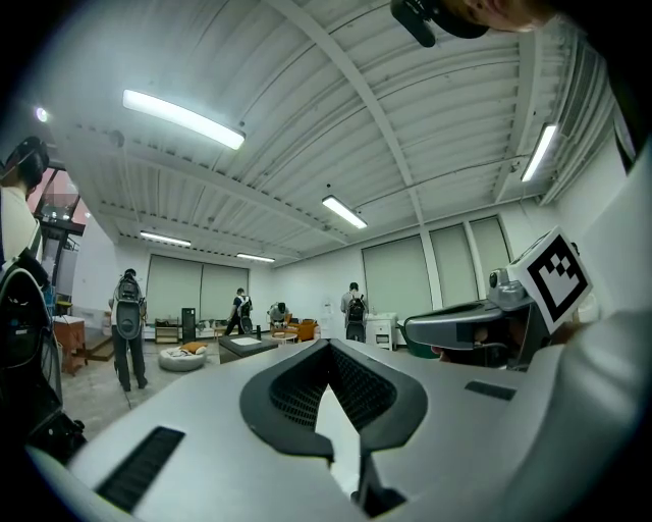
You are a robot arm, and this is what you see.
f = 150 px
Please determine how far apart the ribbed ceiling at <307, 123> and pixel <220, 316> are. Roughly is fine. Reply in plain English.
About 5.8 m.
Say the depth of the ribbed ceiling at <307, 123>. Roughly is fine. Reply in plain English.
It's 1.3 m away.
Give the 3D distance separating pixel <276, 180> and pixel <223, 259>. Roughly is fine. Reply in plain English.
Around 4.2 m.
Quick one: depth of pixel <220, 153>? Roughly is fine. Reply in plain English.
It's 1.4 m away.
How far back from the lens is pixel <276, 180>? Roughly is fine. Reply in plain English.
Depth: 2.1 m.
